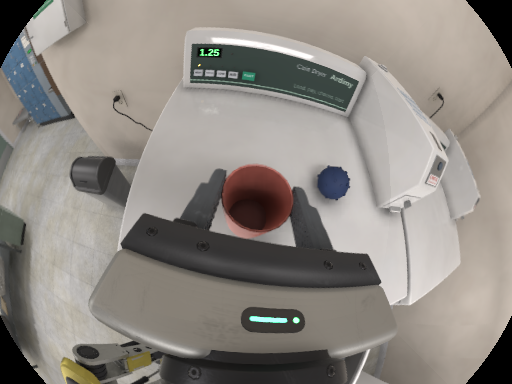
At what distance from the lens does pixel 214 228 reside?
0.906 feet

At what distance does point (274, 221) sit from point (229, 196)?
2.00 inches

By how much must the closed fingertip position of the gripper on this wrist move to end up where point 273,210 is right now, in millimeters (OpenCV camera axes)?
(16, 24, 28)

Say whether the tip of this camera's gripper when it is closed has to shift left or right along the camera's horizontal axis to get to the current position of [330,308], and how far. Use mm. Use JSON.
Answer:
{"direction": "right", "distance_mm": 23}

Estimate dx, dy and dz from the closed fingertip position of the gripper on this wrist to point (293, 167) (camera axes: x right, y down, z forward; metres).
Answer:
(0.077, -0.048, 0.201)

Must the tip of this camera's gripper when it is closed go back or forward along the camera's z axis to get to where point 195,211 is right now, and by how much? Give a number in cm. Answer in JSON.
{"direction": "back", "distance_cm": 6.3}

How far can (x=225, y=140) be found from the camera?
0.350 meters

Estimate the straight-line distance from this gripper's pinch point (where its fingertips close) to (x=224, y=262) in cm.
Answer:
10.3

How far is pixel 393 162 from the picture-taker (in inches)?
12.11

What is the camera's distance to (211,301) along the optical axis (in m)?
0.040

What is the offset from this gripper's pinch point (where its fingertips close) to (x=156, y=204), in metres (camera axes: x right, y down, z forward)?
(-0.180, 0.026, 0.118)

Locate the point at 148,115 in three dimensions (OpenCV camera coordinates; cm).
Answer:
(-60.4, -43.0, 76.4)

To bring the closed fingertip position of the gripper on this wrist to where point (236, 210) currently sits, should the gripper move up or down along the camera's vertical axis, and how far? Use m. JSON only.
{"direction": "down", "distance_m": 0.026}

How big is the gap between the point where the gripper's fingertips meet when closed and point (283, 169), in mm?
206

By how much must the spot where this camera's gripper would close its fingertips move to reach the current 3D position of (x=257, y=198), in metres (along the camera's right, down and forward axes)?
(0.000, 0.012, 0.048)

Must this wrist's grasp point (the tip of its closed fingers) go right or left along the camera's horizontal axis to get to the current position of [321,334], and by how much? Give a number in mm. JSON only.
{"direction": "right", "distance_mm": 17}

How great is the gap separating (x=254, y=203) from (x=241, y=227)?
83 mm

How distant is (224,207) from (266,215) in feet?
0.274

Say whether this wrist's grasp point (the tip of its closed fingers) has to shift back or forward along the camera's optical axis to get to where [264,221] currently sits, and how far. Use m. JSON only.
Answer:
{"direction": "forward", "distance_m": 0.047}

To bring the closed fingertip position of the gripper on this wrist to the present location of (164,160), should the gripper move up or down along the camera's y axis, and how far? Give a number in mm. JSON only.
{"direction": "up", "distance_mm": 59}
